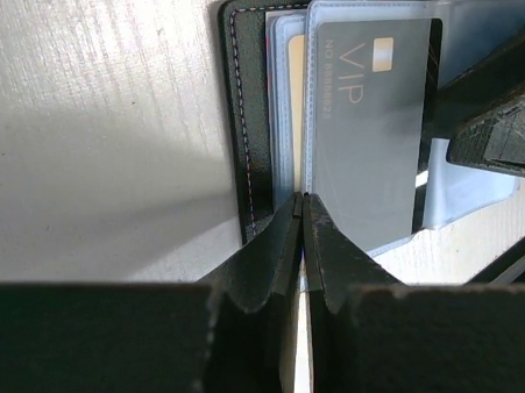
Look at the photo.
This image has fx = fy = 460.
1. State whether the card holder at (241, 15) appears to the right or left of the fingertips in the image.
left
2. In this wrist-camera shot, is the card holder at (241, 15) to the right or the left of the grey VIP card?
left
